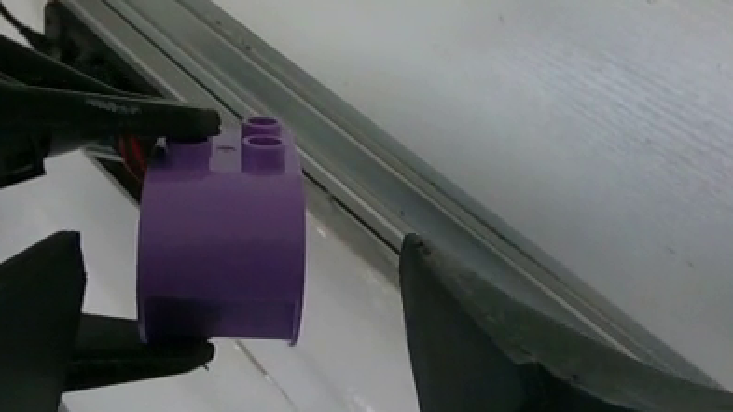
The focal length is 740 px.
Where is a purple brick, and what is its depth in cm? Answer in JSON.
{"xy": [221, 267], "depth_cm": 13.6}
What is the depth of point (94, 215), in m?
0.639
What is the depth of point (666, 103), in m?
0.240
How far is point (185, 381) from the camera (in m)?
0.586
